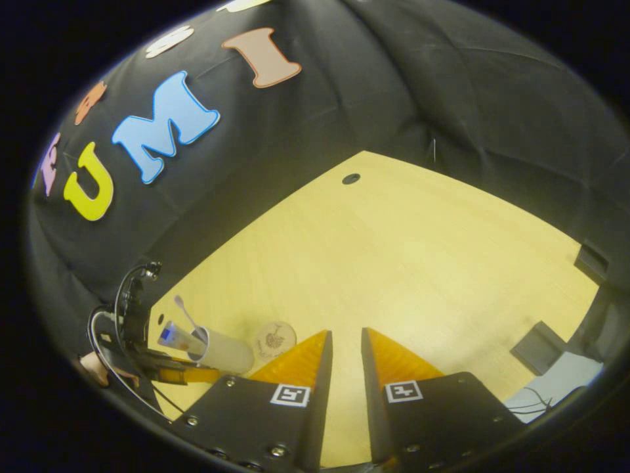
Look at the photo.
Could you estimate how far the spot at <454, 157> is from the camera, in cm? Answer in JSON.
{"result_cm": 57.3}
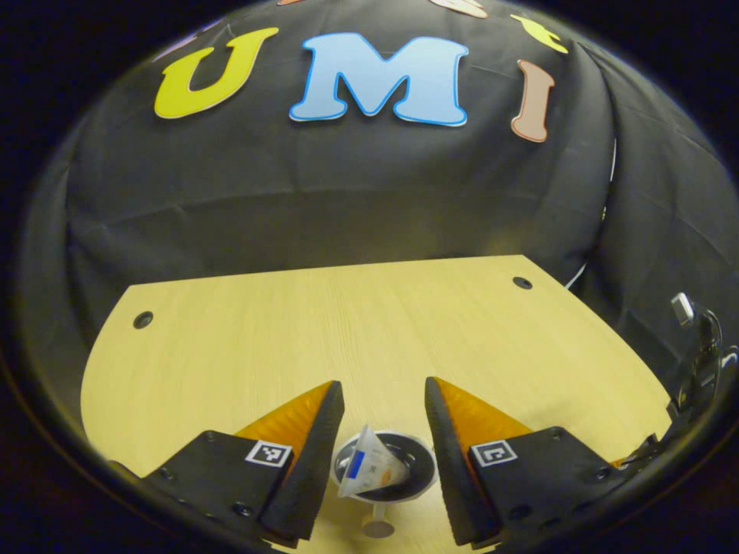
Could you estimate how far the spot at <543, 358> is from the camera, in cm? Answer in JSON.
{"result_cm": 33.6}
